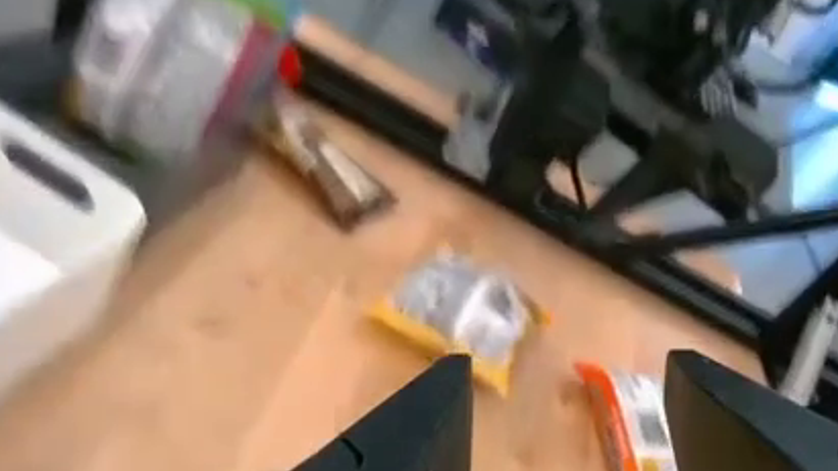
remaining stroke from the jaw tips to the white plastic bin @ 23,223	27.1 cm
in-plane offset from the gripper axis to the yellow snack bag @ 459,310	Left by 4.3 cm, down by 15.0 cm
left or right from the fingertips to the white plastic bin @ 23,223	Left
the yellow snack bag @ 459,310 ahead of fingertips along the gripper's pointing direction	35.3 cm
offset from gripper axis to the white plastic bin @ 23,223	Left by 29.3 cm, down by 5.7 cm
